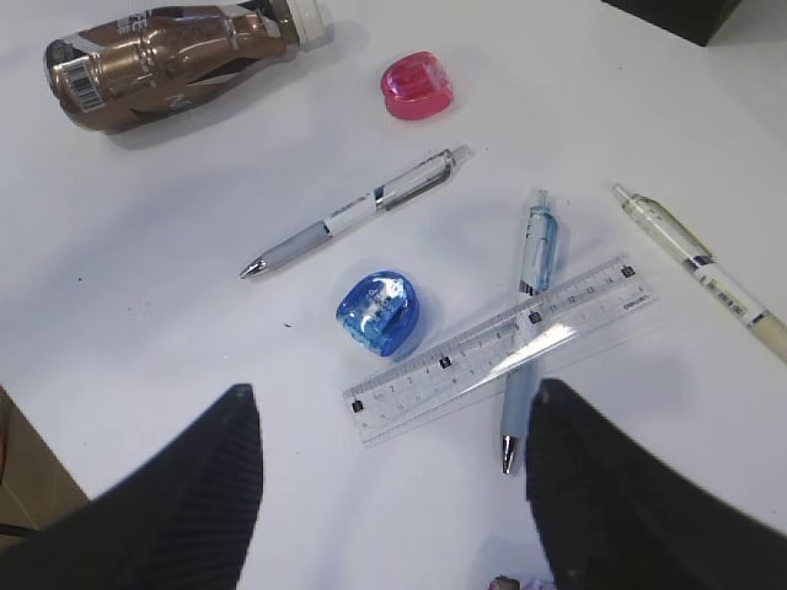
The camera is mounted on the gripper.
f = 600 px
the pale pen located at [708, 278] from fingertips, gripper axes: right: 15.9 centimetres; down: 5.3 centimetres; forward: 16.6 centimetres
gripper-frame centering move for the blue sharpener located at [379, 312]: left: 0.2 centimetres; down: 7.3 centimetres
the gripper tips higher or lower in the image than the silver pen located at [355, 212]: lower
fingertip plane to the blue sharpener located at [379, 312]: 17.0 centimetres
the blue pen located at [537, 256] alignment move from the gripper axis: right: 8.1 centimetres; down: 5.0 centimetres
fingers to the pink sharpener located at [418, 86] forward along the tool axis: 27.5 centimetres
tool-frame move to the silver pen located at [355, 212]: left: 1.5 centimetres; down: 3.7 centimetres; forward: 22.6 centimetres
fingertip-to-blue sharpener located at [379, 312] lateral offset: left: 0.2 centimetres
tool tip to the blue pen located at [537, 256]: 21.0 centimetres
